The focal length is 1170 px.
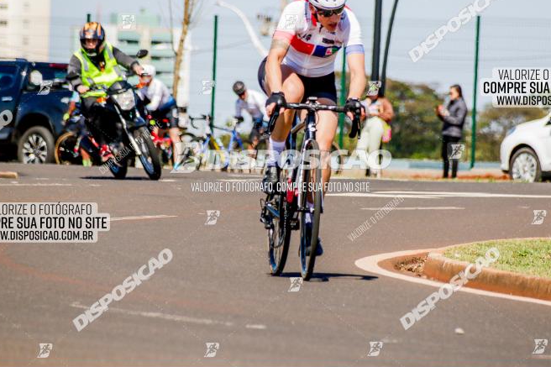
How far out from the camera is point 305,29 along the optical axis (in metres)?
8.68

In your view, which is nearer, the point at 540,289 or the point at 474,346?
the point at 474,346

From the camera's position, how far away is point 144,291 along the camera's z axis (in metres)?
7.56

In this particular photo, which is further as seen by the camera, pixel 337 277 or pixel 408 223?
pixel 408 223

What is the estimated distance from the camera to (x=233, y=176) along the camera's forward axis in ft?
63.8

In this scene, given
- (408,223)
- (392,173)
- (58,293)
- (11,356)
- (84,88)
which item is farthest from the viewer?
(392,173)

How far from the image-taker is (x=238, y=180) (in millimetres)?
17946

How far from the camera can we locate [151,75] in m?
19.5

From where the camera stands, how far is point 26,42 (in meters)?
37.8

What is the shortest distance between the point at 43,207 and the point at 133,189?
3.19 m

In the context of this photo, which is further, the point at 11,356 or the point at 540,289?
the point at 540,289

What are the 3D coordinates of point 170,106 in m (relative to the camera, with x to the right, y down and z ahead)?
(-1.90, -1.40, 21.30)

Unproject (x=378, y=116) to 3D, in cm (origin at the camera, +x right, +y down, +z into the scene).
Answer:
(203, -133, 2312)

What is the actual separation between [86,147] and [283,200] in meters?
9.29

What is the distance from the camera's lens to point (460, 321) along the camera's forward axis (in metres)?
6.98

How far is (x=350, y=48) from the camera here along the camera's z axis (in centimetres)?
885

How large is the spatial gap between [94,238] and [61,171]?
8201mm

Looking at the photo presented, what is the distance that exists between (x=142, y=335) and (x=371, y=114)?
17183mm

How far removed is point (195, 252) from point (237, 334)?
3484 mm

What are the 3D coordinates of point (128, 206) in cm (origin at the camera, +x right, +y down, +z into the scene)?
(-162, 25, 1286)

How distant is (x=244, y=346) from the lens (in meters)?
5.86

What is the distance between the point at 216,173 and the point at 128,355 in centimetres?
1540

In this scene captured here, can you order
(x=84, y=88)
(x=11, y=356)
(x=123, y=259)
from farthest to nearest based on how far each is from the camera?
(x=84, y=88)
(x=123, y=259)
(x=11, y=356)
